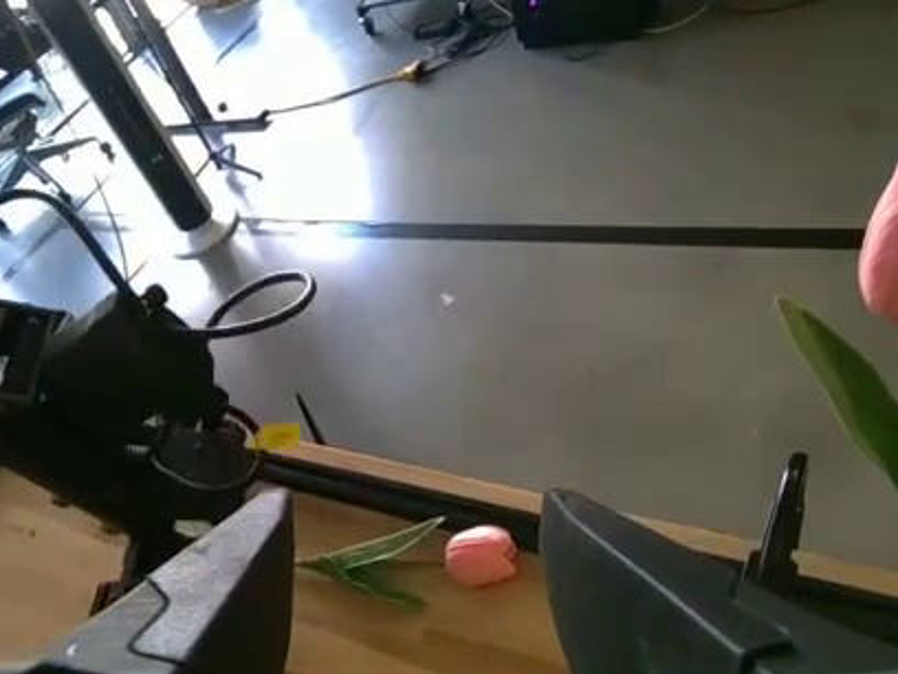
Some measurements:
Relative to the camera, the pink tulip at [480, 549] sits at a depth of 45.8 cm.
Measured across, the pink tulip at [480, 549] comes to 4.4 cm.
